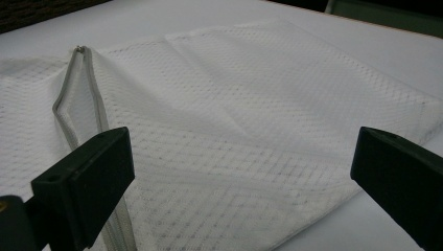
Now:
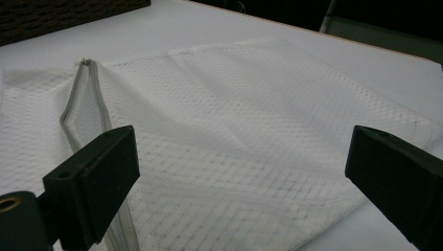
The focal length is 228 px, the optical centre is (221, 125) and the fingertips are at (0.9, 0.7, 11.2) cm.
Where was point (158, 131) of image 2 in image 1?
[154, 118]
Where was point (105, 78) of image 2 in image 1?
[99, 66]
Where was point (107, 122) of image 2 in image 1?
[101, 110]
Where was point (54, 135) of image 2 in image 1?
[50, 124]
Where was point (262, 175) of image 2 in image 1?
[261, 160]
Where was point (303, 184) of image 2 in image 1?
[304, 169]
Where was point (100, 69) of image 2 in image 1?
[95, 56]
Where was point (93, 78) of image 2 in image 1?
[87, 66]
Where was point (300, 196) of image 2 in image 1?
[300, 180]
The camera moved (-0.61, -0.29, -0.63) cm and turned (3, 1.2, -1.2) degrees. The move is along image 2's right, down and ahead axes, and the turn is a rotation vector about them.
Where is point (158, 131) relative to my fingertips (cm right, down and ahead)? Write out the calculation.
Same point in image 1: (154, 118)
Lens distortion: small
With the camera's turn undone = (154, 118) rotated by (-3, -1.2, 1.2) degrees = (149, 128)
Shift in x = 149 - 158 = -9 px, too small to triangulate
Depth by eye ~ 20.3 cm
Right of the camera = (x - centre x) * depth / focal length = (158 - 221) * 20.3 / 228 = -5.6 cm
Down from the camera = (y - centre y) * depth / focal length = (131 - 125) * 20.3 / 228 = 0.5 cm
Offset = (right, down, depth) - fingertips = (-5.6, 0.5, 20.3) - (0.9, 0.7, 11.2) = (-6.5, -0.2, 9.1) cm
If I closed now, would that point be between the fingertips? no
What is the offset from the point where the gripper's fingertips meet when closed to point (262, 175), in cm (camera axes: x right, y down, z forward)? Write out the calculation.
Same point in image 1: (261, 160)
Lens distortion: small
With the camera's turn undone = (261, 160) rotated by (-3, -1.2, 1.2) degrees = (256, 173)
Shift in x = 256 - 262 = -6 px, too small to triangulate
Depth by eye ~ 17.7 cm
Right of the camera = (x - centre x) * depth / focal length = (262 - 221) * 17.7 / 228 = 3.2 cm
Down from the camera = (y - centre y) * depth / focal length = (175 - 125) * 17.7 / 228 = 3.9 cm
Offset = (right, down, depth) - fingertips = (3.2, 3.9, 17.7) - (0.9, 0.7, 11.2) = (2.3, 3.2, 6.5) cm
If I closed now, would that point be between the fingertips? no
